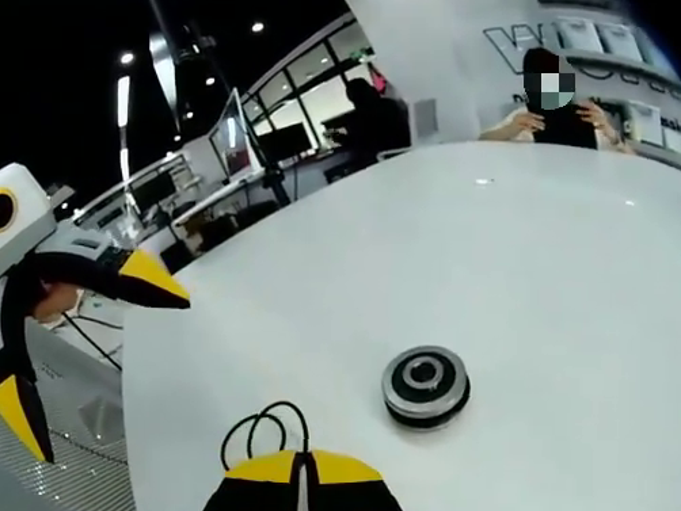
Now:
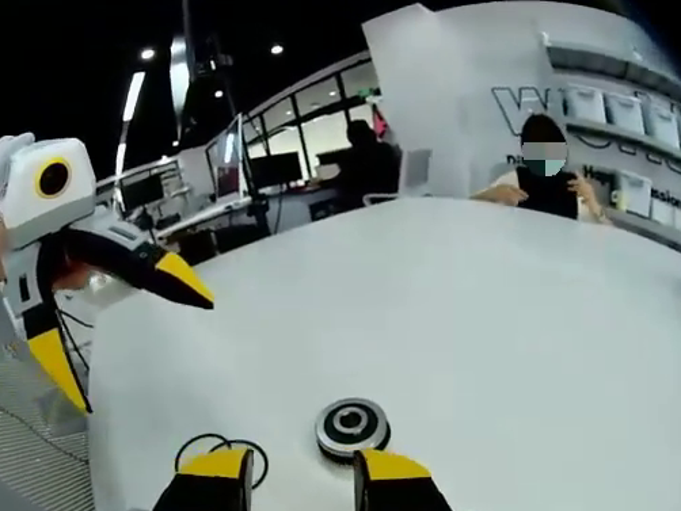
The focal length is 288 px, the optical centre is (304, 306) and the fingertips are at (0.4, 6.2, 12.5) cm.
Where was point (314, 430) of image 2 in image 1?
[381, 388]
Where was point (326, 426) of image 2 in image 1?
[394, 382]
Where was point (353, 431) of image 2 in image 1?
[427, 386]
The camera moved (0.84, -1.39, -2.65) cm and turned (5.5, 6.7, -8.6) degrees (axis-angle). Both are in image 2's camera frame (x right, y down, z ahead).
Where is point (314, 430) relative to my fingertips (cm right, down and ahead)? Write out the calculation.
In image 1: (381, 388)
Lens distortion: too large to triangulate
Estimated depth ≈ 17.5 cm
Right of the camera ≈ 0.6 cm
Down from the camera ≈ 8.0 cm
From the fingertips = (right, down, depth) − fingertips = (0.6, 8.0, 17.5) − (0.4, 6.2, 12.5) = (0.2, 1.8, 5.0) cm
If I closed now, would that point be between the fingertips? no
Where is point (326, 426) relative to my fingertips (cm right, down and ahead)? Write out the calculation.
In image 1: (394, 382)
Lens distortion: too large to triangulate
Estimated depth ≈ 15.6 cm
Right of the camera ≈ 1.3 cm
Down from the camera ≈ 6.9 cm
From the fingertips = (right, down, depth) − fingertips = (1.3, 6.9, 15.6) − (0.4, 6.2, 12.5) = (0.9, 0.7, 3.1) cm
If I closed now, would that point be between the fingertips? no
